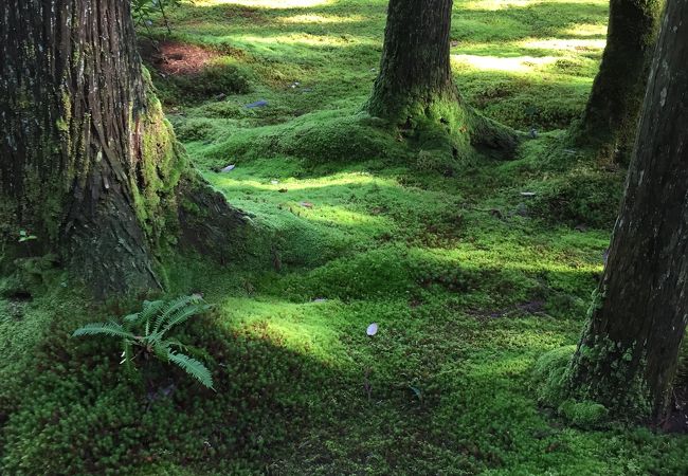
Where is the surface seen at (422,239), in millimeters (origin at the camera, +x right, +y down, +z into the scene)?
(671, 14, 4883)

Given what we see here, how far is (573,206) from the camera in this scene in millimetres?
5754

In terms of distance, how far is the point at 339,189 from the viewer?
577 centimetres

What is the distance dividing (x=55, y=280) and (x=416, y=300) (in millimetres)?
2329

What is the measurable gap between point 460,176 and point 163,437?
4641 mm

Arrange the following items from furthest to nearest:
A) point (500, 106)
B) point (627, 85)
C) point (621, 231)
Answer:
point (500, 106)
point (627, 85)
point (621, 231)

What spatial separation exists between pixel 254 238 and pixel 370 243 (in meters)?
1.02

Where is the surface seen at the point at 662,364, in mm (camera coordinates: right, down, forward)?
(1544, 614, 2785)

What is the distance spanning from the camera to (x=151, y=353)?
9.40ft

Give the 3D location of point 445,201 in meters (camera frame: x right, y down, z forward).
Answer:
(1.01, -0.36, 5.73)

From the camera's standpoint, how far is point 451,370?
338 cm

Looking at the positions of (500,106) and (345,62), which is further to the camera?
(345,62)

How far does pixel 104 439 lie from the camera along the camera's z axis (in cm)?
258

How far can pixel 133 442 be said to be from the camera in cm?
263

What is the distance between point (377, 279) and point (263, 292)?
0.87 metres

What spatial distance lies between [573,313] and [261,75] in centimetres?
808

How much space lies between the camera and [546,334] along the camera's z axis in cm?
378

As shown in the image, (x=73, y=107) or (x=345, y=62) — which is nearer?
(x=73, y=107)

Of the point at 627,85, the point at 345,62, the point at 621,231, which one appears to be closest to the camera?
the point at 621,231

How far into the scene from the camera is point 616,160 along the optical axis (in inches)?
246

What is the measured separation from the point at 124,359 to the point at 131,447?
0.42 metres

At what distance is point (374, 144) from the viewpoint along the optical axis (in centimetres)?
653

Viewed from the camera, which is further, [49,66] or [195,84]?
[195,84]
